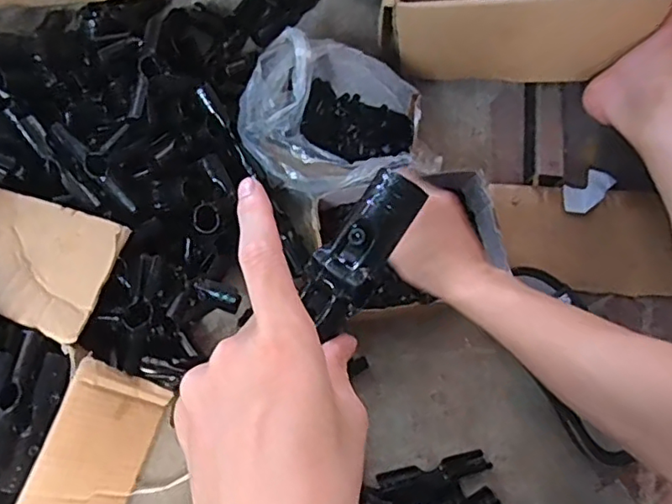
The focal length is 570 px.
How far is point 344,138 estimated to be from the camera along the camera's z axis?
779 millimetres

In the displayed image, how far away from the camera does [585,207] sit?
77.5 cm

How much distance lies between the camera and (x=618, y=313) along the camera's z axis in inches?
29.45

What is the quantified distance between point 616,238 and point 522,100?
22.9 cm

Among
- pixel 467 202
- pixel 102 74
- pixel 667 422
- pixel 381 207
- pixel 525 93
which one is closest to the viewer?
pixel 381 207

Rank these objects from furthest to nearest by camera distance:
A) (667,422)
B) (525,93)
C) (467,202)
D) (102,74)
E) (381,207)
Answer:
1. (525,93)
2. (467,202)
3. (102,74)
4. (667,422)
5. (381,207)

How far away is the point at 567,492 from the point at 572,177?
0.400 metres

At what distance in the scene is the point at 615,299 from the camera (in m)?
0.752

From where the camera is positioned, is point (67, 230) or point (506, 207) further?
point (506, 207)

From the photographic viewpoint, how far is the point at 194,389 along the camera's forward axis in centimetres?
23.6

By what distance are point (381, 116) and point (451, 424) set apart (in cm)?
41.7

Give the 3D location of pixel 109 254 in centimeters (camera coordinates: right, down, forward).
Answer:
(-24.5, 0.2, 59.9)

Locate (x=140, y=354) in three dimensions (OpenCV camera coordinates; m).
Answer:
(-0.220, 0.115, 0.627)

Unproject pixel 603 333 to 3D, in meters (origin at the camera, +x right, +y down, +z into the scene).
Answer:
(0.200, 0.061, 0.441)

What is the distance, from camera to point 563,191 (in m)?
0.783

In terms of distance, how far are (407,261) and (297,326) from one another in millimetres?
313

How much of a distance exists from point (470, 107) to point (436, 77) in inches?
2.57

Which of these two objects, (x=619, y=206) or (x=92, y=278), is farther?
(x=619, y=206)

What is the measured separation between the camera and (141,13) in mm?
766

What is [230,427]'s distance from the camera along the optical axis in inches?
8.90

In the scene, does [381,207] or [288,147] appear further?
[288,147]

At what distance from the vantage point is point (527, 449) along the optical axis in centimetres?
70.6

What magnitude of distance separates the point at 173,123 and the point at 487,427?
529 mm
